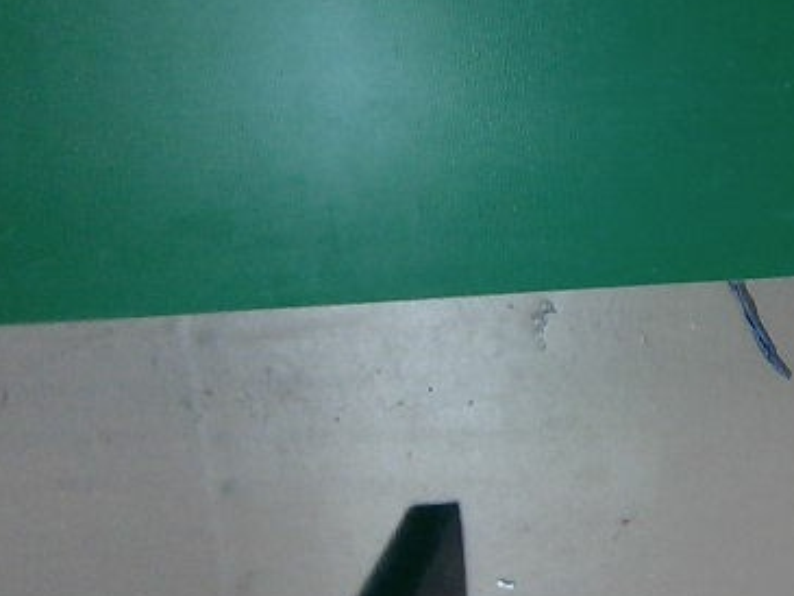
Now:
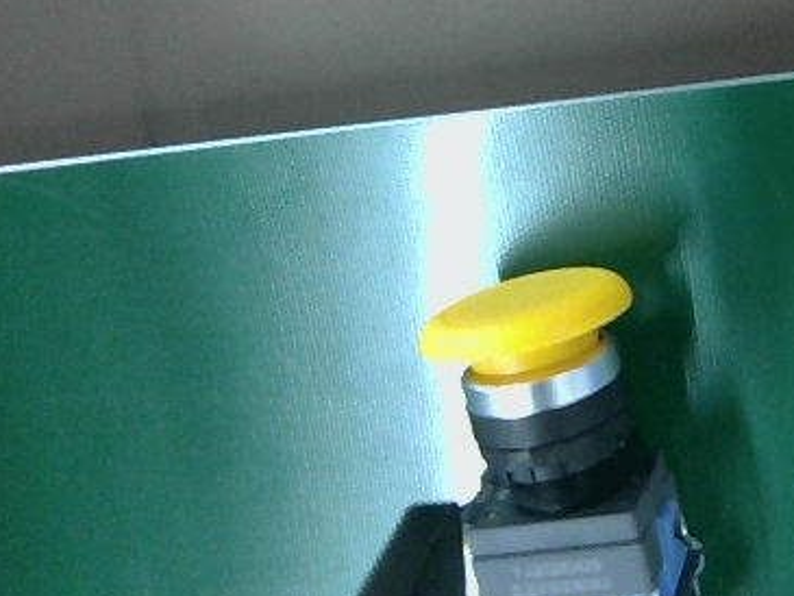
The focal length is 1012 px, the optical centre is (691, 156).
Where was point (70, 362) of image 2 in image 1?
out of view
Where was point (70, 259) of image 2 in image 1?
out of view
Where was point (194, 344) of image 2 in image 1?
out of view
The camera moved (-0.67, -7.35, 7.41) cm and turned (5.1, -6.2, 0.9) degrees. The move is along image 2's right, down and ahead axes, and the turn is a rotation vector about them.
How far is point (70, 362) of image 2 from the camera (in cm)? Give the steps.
In image 1: out of view, so can't triangulate
Depth by eye ≈ 22.7 cm
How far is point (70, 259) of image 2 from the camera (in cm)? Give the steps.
In image 1: out of view, so can't triangulate
Depth by eye ≈ 22.5 cm
